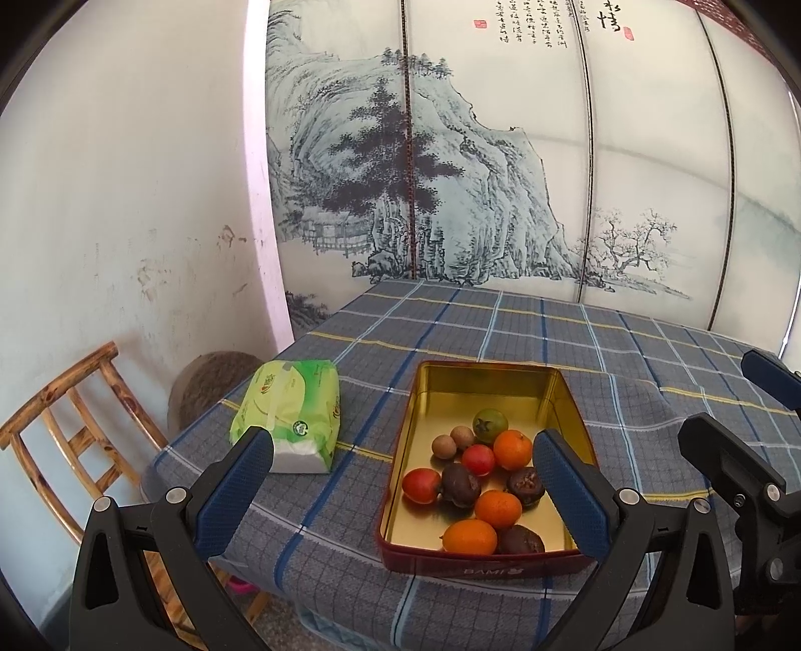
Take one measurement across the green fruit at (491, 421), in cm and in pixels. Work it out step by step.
Real span ≈ 3.5 cm
Opposite edges: (476, 436), (501, 412)
Span in pixels = sqrt((501 - 476)^2 + (436 - 412)^2) = 35 px
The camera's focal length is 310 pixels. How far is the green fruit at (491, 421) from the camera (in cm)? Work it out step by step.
Distance from the camera = focal length * real span / span in pixels = 310 * 3.5 / 35 = 31.0 cm
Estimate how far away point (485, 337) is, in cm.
52.6
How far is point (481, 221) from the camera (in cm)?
77.0
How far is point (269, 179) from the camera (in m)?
0.87
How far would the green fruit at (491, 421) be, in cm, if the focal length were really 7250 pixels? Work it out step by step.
Distance from the camera = focal length * real span / span in pixels = 7250 * 3.5 / 35 = 725.0 cm
